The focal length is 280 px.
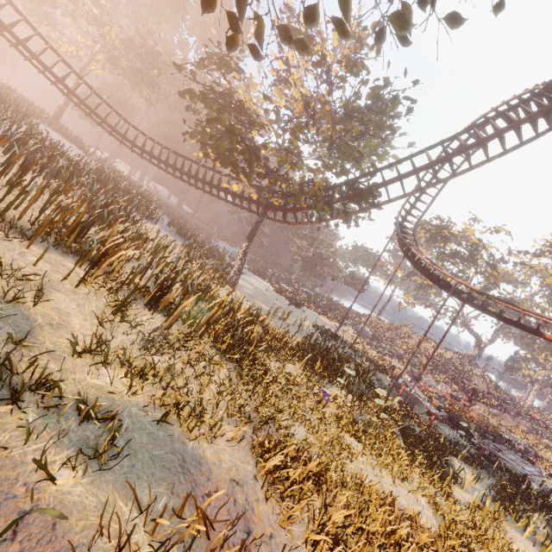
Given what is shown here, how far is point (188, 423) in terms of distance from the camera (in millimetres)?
4262

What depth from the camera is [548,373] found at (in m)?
65.4

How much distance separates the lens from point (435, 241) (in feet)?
154

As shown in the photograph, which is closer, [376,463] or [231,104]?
[376,463]

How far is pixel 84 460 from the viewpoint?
9.51 ft

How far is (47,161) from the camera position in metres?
10.9

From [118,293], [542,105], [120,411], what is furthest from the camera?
[542,105]

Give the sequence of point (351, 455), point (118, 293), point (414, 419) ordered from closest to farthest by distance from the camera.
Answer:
point (118, 293) < point (351, 455) < point (414, 419)

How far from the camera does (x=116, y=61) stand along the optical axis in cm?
3362

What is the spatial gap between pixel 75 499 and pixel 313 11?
6159 millimetres

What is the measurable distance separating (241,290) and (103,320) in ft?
63.7

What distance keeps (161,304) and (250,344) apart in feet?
13.9

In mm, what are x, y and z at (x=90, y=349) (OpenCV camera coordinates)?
(-2888, 1146, 4289)

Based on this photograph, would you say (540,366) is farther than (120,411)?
Yes

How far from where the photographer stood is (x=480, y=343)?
53844mm

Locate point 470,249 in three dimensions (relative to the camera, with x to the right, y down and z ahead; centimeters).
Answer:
(3129, -423, 4441)

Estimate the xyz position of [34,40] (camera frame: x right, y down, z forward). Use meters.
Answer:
(-43.56, -42.63, 49.88)

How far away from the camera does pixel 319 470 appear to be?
5133mm

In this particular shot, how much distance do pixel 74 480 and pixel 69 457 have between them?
24 cm

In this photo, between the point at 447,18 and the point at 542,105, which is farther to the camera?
the point at 542,105

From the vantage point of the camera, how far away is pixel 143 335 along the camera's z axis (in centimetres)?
593

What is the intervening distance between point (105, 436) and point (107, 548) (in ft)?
3.88

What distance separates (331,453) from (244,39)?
70.0 metres
